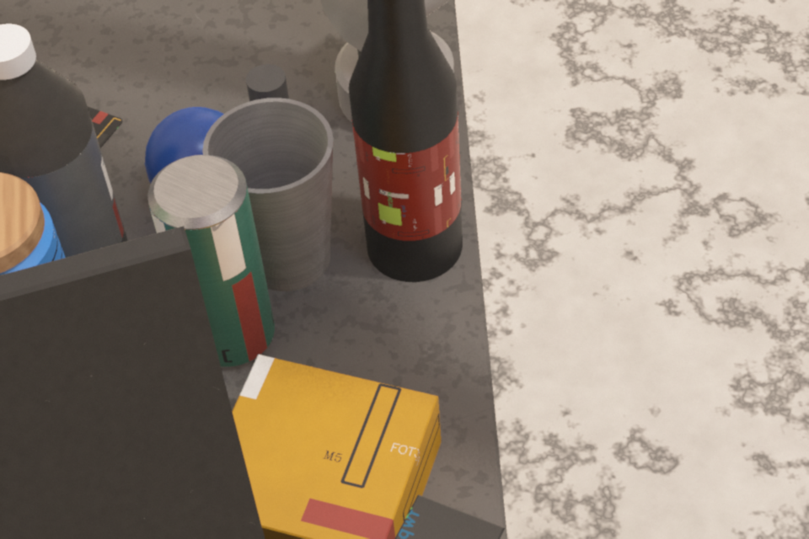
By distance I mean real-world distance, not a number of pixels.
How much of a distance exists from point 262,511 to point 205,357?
1.278ft

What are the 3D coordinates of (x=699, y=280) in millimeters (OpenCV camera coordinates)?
(359, 13, 1859)

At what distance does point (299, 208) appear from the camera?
0.869 m

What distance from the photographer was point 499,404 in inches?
69.34

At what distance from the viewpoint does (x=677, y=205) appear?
1.937m

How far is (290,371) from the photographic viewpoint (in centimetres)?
83.9

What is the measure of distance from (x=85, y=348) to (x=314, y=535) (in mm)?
402

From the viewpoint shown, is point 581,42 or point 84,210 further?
point 581,42

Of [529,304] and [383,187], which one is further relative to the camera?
[529,304]

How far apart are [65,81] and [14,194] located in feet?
0.257

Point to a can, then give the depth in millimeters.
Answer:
[219,250], 816 millimeters

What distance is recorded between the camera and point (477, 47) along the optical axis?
84.21 inches

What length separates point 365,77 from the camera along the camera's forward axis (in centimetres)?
82.4

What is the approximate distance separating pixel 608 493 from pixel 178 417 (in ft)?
4.275

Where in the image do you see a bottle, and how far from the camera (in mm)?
(55, 147), 852 mm

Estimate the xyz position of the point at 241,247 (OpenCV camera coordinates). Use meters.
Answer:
(-0.088, -0.012, 0.827)

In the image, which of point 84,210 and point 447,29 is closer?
point 84,210

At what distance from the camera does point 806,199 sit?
1.931 m

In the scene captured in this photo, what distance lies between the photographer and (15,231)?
810mm
